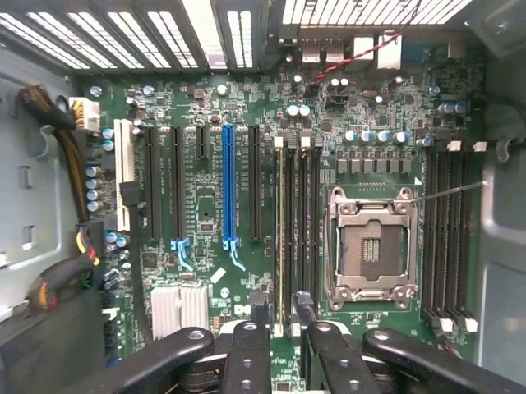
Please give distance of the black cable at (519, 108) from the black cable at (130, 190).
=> Close to 288 millimetres.
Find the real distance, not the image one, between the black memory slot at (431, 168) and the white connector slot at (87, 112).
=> Estimated: 273 millimetres.
